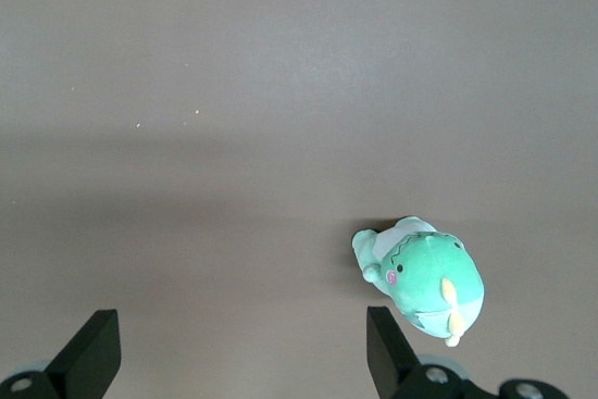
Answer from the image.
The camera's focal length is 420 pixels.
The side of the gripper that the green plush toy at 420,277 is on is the right.
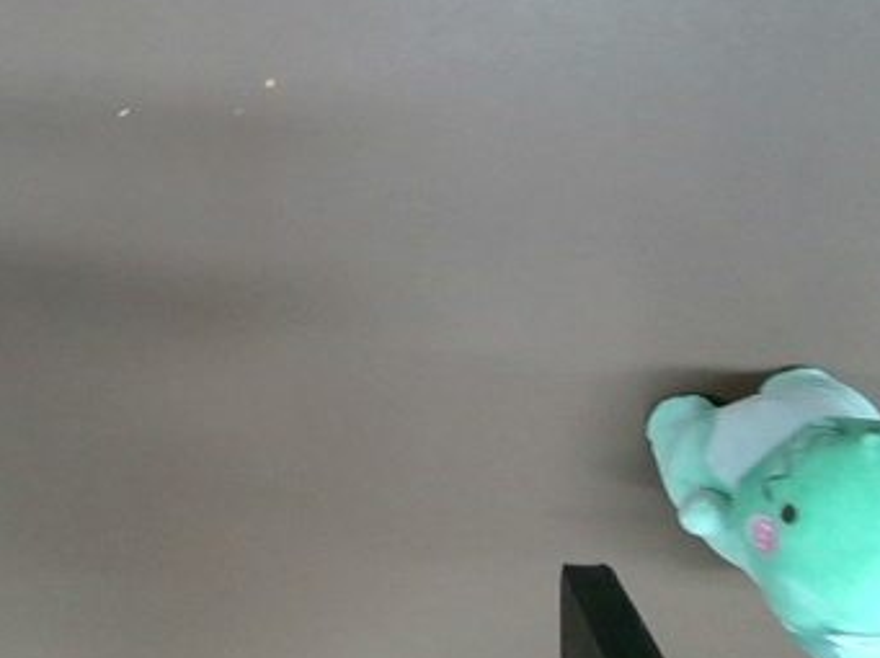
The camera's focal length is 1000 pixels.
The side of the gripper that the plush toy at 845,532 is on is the right.
